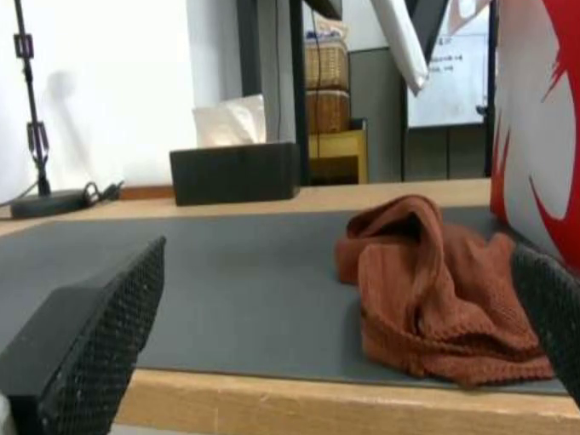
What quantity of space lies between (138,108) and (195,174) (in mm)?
335

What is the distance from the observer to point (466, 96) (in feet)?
7.327

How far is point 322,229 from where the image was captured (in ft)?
1.866

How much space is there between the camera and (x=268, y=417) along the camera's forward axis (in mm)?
261

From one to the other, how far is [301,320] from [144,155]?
0.825 meters

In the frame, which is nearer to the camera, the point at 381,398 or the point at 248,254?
the point at 381,398

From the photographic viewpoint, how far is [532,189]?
388mm

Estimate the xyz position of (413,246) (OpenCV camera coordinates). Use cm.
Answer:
(8.8, 1.6, 29.1)

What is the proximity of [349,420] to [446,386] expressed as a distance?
5.9 centimetres

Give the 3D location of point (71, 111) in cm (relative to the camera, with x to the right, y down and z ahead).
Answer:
(-55.3, -20.1, 107.8)

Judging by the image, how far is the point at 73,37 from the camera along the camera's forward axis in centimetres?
104.3

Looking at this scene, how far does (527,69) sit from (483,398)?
0.812 ft

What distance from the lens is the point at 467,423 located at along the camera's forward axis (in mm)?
227

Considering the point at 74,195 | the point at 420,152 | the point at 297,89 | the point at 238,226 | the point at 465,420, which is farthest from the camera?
the point at 420,152

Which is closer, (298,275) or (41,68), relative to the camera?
(298,275)

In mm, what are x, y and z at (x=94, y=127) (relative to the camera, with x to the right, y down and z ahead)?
(-491, -170, 1070)

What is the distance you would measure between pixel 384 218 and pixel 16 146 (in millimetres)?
1209

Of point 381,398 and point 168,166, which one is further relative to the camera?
point 168,166

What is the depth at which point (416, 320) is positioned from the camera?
0.243 meters

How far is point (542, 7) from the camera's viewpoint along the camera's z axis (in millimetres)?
335

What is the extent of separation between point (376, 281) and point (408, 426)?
66 mm

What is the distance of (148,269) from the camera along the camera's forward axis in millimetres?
110

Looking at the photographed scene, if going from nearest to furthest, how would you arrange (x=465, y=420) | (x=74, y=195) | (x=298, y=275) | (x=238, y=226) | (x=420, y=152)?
(x=465, y=420) → (x=298, y=275) → (x=238, y=226) → (x=74, y=195) → (x=420, y=152)
